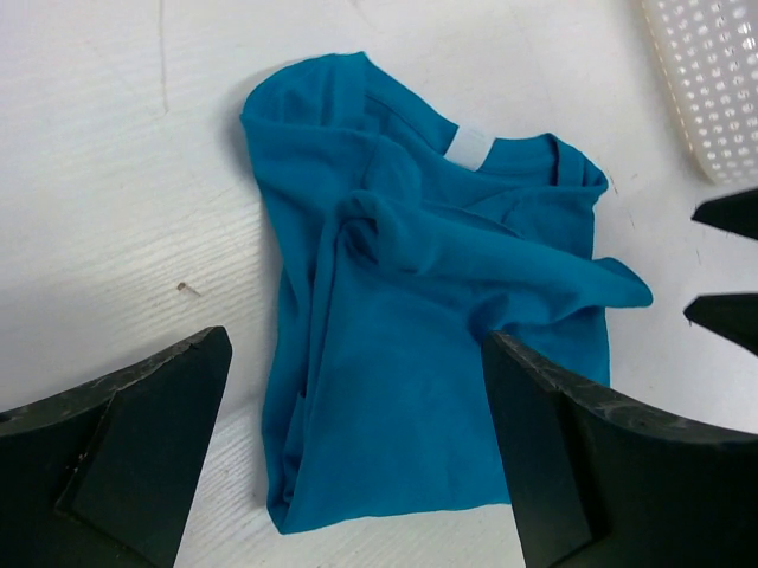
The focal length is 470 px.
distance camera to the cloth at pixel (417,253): 6.8 inches.
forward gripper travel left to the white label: 5.7 inches.
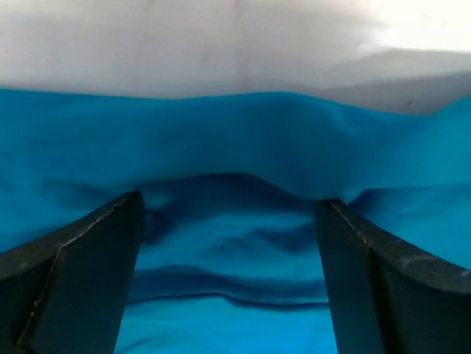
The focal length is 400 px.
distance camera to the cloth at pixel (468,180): 5.1 inches.
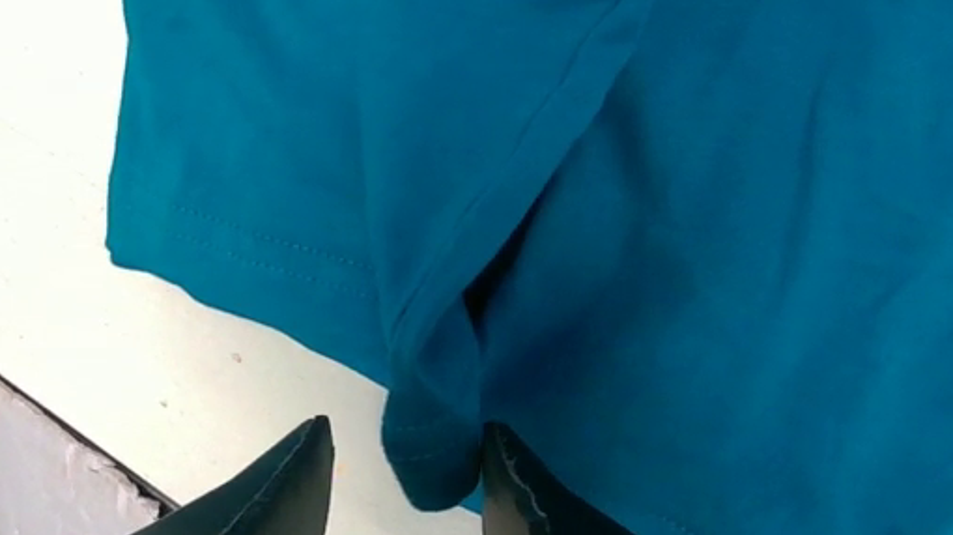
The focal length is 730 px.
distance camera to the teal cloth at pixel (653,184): 5.2 inches.
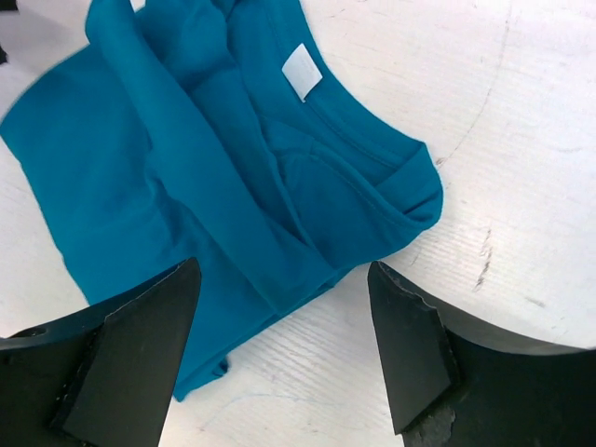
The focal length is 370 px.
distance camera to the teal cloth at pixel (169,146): 7.0 inches.
